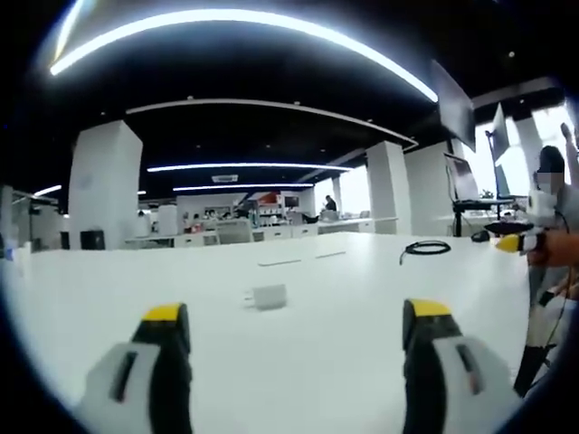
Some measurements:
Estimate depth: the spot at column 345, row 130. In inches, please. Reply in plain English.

The spot at column 345, row 130 has a depth from the camera of 152.8 in.

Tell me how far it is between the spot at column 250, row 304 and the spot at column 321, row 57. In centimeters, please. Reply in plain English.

The real-world distance between the spot at column 250, row 304 and the spot at column 321, row 57 is approximately 271.0 cm.

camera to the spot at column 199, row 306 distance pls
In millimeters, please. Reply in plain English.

In this image, the depth of the spot at column 199, row 306 is roughly 258 mm.

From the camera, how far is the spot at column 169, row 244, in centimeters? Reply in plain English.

From where the picture was taken, the spot at column 169, row 244 is about 217.3 cm away.

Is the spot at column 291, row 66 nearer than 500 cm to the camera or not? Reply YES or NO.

YES.

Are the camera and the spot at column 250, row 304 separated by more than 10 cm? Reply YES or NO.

YES.

